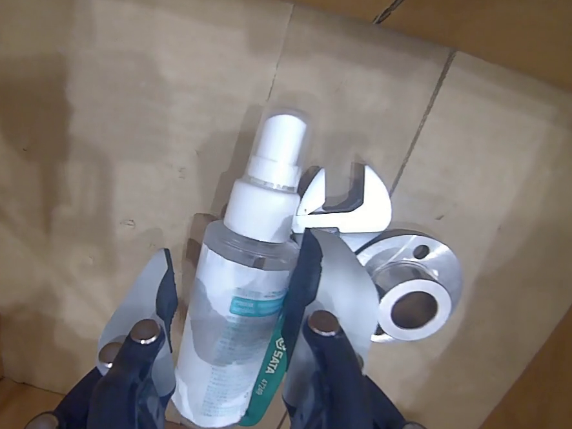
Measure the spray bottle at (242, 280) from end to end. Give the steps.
Actual size: about 13.0 cm
Edge pixels: (210, 428), (280, 114)
Size in pixels = sqrt((280 - 210)^2 + (428 - 114)^2) = 322 px
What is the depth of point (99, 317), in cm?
16.0
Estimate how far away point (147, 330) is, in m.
0.09
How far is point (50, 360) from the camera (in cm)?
17.3
